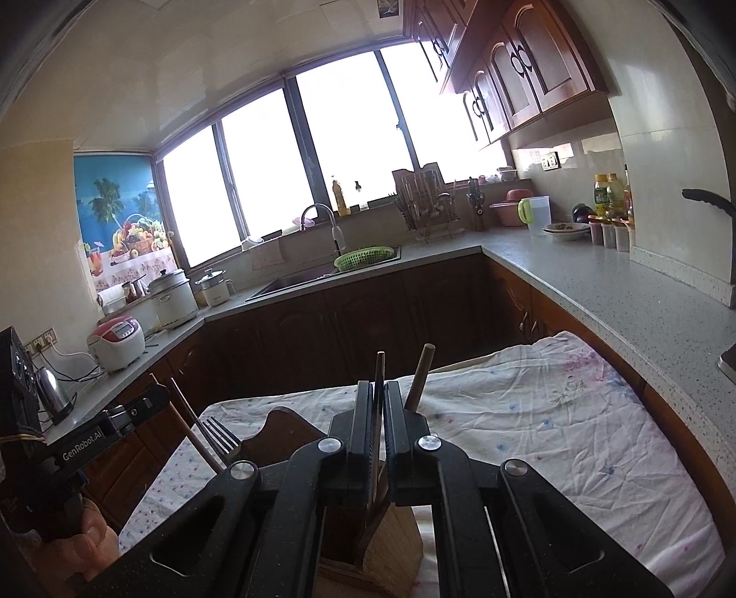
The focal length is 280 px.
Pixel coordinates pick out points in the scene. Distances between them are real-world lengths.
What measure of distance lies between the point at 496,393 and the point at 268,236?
171.9 cm

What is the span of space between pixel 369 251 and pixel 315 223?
55.5 centimetres

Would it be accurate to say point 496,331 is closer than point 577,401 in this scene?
No

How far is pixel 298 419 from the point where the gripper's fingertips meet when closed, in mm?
62

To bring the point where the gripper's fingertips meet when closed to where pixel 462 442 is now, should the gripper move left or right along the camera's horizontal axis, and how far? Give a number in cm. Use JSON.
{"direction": "right", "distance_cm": 10.3}

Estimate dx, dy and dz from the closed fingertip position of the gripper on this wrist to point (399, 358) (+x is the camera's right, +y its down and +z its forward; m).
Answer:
(0.111, 0.152, 1.082)

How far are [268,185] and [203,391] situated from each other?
4.334 feet

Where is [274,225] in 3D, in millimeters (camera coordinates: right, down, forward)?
(-654, -588, 1725)

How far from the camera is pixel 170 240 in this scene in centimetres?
175.1

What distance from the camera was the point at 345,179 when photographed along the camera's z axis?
1582 millimetres

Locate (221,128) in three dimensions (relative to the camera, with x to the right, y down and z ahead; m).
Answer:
(-1.086, -1.333, 1.479)

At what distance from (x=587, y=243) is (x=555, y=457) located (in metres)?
0.786

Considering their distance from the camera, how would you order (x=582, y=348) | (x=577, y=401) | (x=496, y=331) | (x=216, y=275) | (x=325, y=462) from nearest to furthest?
(x=325, y=462), (x=577, y=401), (x=582, y=348), (x=496, y=331), (x=216, y=275)

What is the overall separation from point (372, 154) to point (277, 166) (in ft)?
2.040

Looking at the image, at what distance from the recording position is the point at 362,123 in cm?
145.6

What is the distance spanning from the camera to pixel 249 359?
1.303m

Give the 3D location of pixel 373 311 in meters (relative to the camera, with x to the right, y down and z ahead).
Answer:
(-0.001, -0.015, 1.157)

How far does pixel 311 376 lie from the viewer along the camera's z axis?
1.293 metres

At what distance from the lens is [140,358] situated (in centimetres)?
90.5

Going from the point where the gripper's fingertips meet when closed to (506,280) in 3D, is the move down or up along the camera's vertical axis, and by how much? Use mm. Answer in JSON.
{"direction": "up", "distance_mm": 144}

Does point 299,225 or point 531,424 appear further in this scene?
point 299,225

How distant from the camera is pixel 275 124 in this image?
147.9cm

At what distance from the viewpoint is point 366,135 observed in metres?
1.480

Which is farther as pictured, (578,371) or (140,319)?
(140,319)

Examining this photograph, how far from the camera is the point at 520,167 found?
54.83 inches

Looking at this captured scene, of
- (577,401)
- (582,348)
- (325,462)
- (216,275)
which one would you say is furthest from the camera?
(216,275)

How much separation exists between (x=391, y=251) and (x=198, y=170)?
163.3 cm
